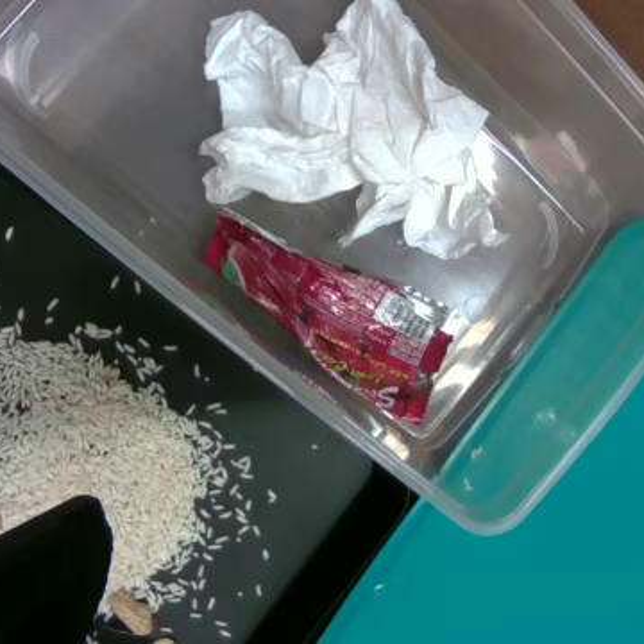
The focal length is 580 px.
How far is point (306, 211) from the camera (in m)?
0.300
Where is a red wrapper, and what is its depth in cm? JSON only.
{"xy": [365, 324], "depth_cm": 30.5}
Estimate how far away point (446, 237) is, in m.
0.306
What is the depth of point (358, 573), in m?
0.316
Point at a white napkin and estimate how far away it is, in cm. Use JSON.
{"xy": [349, 122], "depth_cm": 26.2}
